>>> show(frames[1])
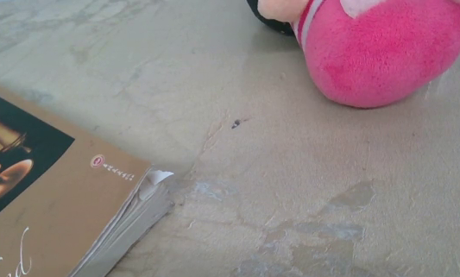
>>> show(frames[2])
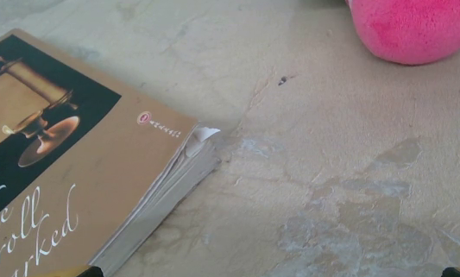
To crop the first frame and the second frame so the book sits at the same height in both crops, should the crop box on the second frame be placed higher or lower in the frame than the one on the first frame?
Higher.

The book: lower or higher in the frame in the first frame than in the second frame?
Lower.

